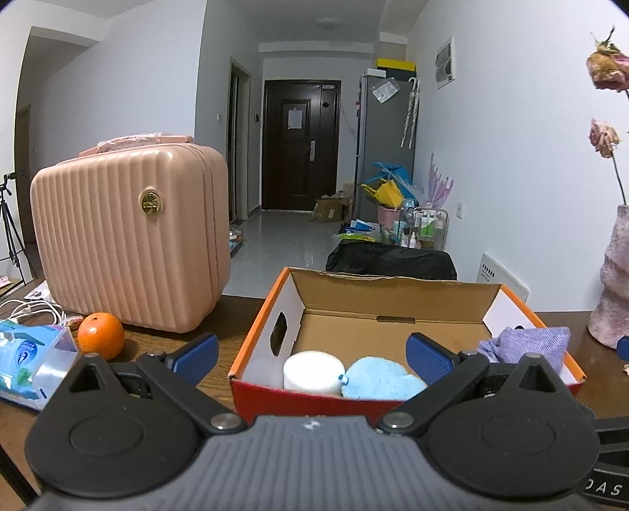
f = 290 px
> How much more remote from the camera is the pink case at (130, 236) than the fluffy blue cloth at (382, 380)?
The gap is 52 mm.
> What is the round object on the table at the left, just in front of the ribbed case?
An orange
> How much distance separates the camera from the point at (123, 393)?
Around 59 mm.
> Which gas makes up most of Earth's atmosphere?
Nitrogen
> Is the open cardboard box at (394, 303) in excess of 820 mm from the lens? Yes or no?
No.
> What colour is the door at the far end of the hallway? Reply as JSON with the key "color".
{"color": "dark brown"}
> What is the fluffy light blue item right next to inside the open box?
A round white object
> Q: distance between the fluffy blue cloth at (382, 380) and the point at (481, 167)?
I get 1447 mm.
